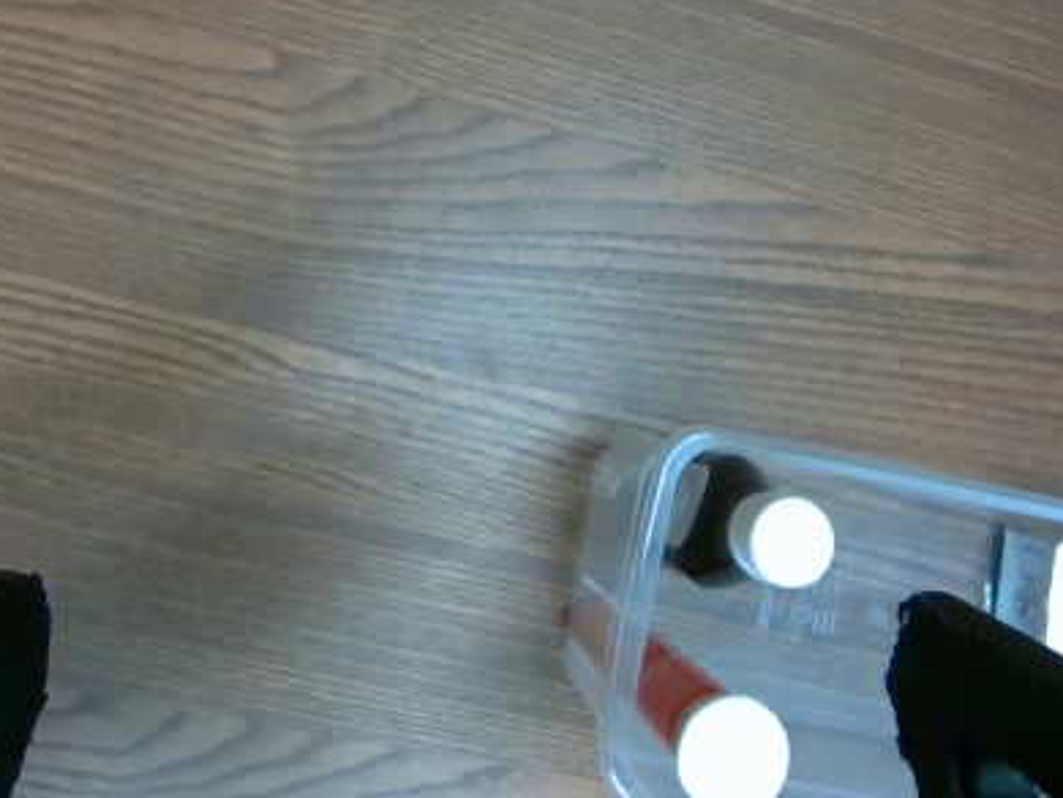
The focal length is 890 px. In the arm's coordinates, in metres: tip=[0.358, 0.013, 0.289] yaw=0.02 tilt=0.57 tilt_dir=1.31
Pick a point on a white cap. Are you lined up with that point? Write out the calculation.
White cap: at (731, 747)
Where the gripper would land: (345, 443)
Offset right in the picture ~ 0.104 m
Offset up in the picture ~ -0.077 m
Picture right, in the arm's axes = (cos(yaw), sin(yaw)) = (cos(0.02), sin(0.02)) = (1.000, 0.020)
Picture up, in the arm's axes = (-sin(yaw), cos(yaw)) = (-0.020, 1.000)
Move = offset right * picture right + offset up * picture up = 0.104 * (1.000, 0.020) + (-0.077) * (-0.020, 1.000) = (0.106, -0.075) m
Goal = tip + move = (0.358, 0.013) + (0.106, -0.075) = (0.464, -0.062) m
Distance to move = sqrt(0.106**2 + (-0.075)**2) = 0.130 m
Lined up (within 0.02 m)? 0.130 >= 0.02, so no
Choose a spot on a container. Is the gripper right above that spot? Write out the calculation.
Container: at (819, 674)
Where the gripper would land: (345, 443)
Offset right in the picture ~ 0.222 m
Offset up in the picture ~ -0.109 m
Picture right, in the arm's axes = (cos(yaw), sin(yaw)) = (cos(0.02), sin(0.02)) = (1.000, 0.020)
Picture up, in the arm's axes = (-sin(yaw), cos(yaw)) = (-0.020, 1.000)
Move = offset right * picture right + offset up * picture up = 0.222 * (1.000, 0.020) + (-0.109) * (-0.020, 1.000) = (0.224, -0.105) m
Goal = tip + move = (0.358, 0.013) + (0.224, -0.105) = (0.582, -0.092) m
Distance to move = sqrt(0.224**2 + (-0.105)**2) = 0.247 m
Lined up (within 0.02 m)? 0.247 >= 0.02, so no
